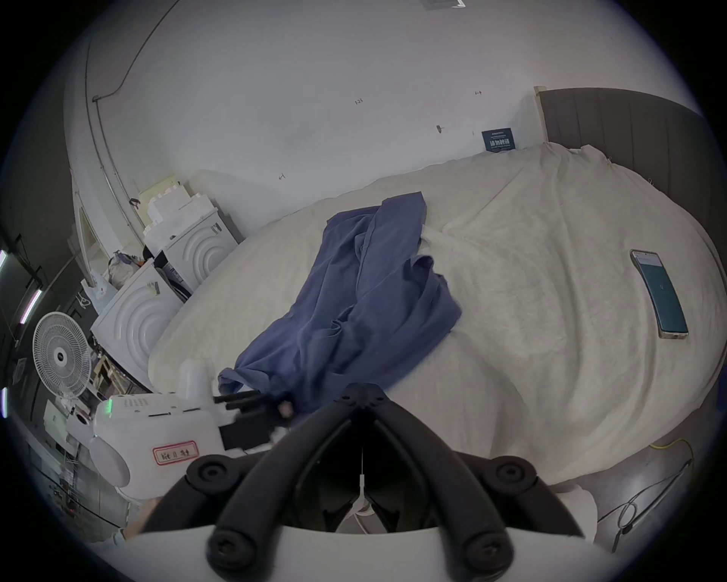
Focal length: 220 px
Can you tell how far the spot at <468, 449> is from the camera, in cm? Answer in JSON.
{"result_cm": 14.1}
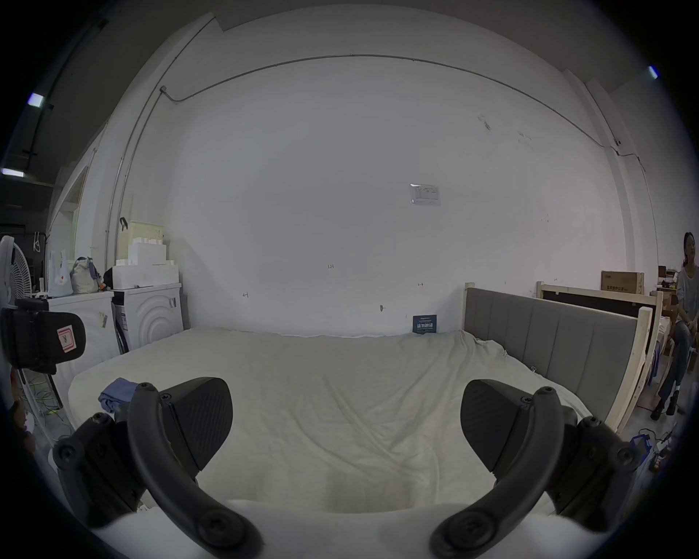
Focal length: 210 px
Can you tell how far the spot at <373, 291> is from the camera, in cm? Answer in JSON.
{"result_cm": 137.3}
